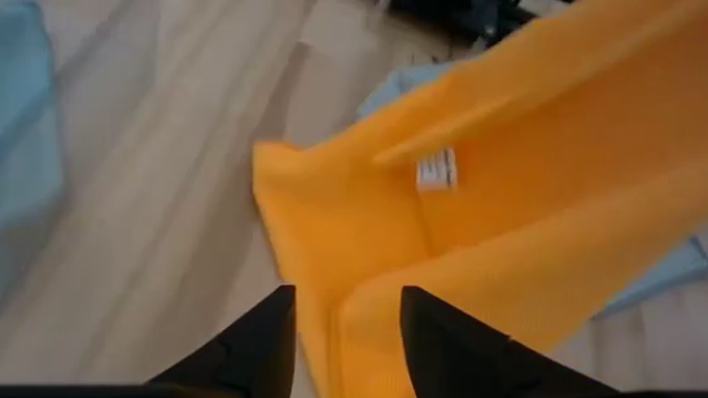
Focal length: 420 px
Question: Which direction, right or left, would a robot push the orange cloth located at (581,117) to get it to the white tag?
a) left b) right
Answer: a)

Question: So the gripper opens to 0.4 inches. Is the white tag too wide for it?
a) No b) Yes
Answer: b)

